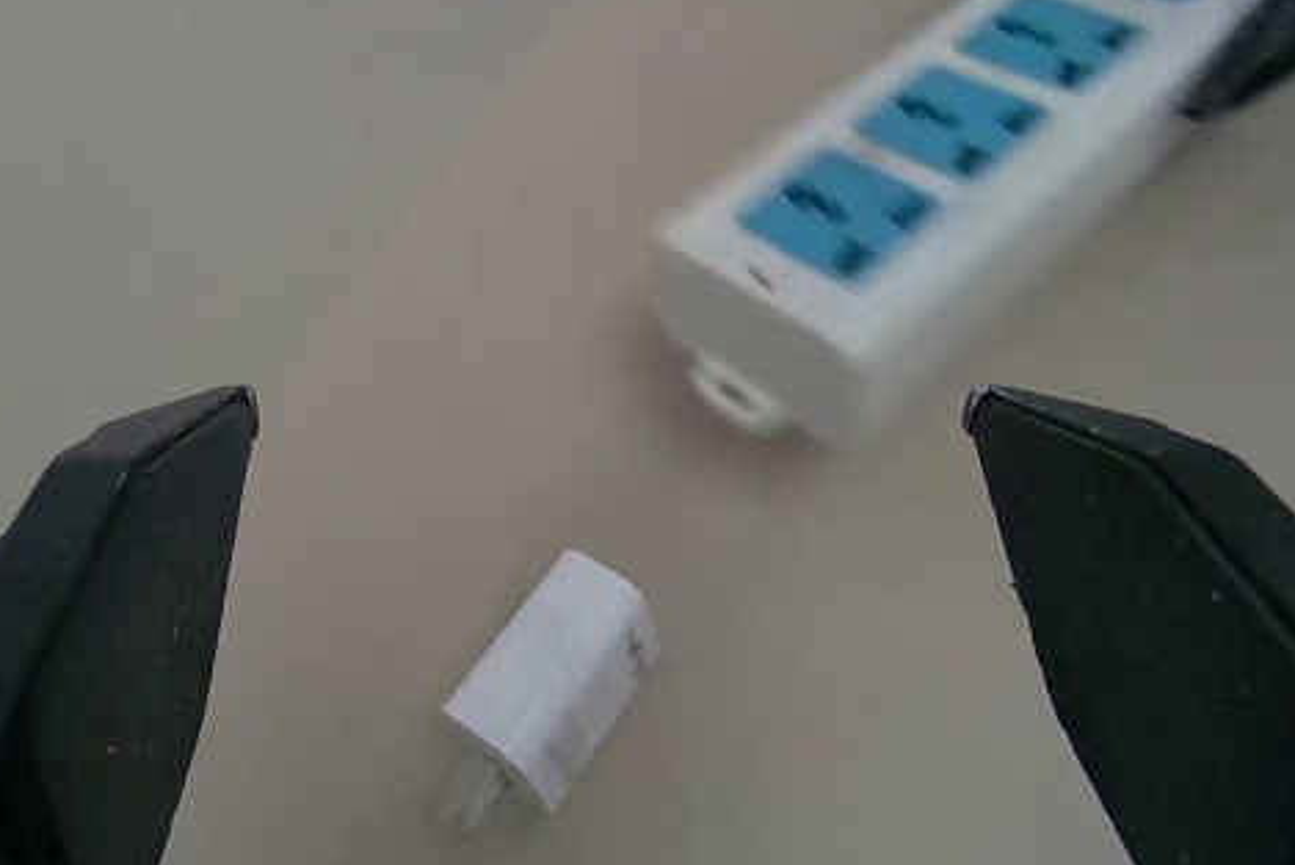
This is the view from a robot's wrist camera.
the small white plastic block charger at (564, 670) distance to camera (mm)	241
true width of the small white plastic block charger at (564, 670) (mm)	32
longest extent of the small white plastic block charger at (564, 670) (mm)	66
